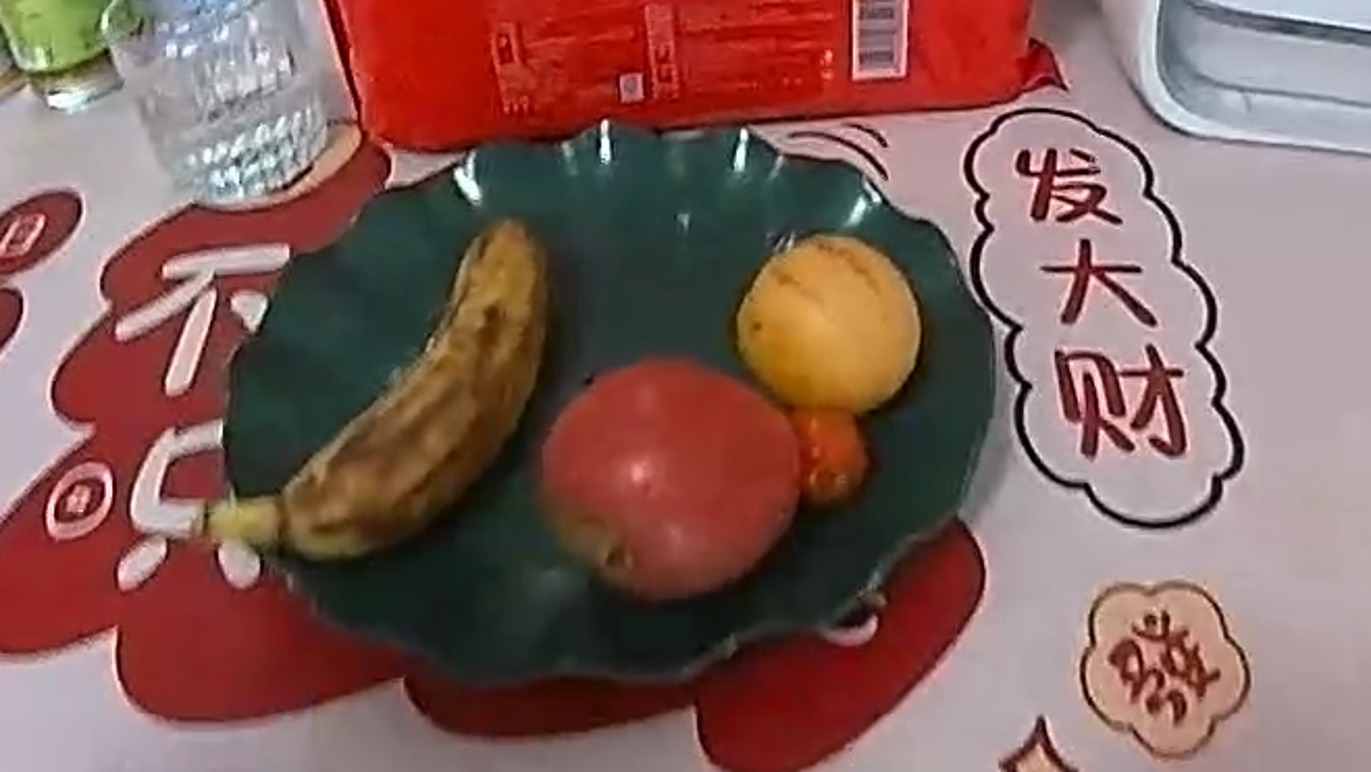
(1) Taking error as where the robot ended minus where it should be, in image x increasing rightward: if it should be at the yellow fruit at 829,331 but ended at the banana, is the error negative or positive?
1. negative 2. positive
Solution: 1. negative
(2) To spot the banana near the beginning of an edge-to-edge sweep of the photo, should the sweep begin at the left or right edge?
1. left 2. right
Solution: 1. left
